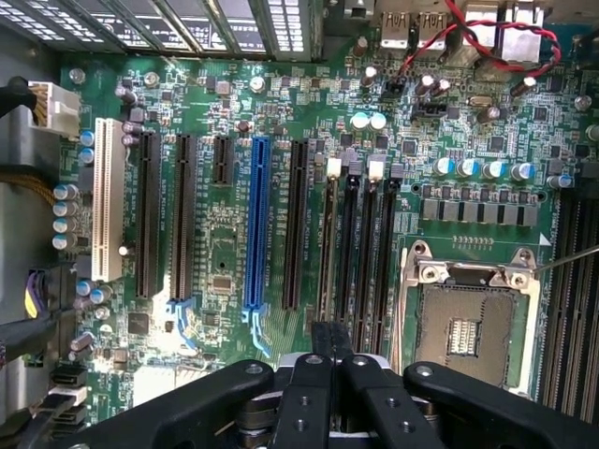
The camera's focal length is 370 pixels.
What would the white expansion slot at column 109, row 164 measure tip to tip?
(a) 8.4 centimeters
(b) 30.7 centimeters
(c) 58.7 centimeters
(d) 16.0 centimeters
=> (a)
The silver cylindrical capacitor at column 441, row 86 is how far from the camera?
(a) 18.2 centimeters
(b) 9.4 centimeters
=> (a)
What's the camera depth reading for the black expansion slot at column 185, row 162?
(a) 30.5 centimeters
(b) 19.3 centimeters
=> (b)
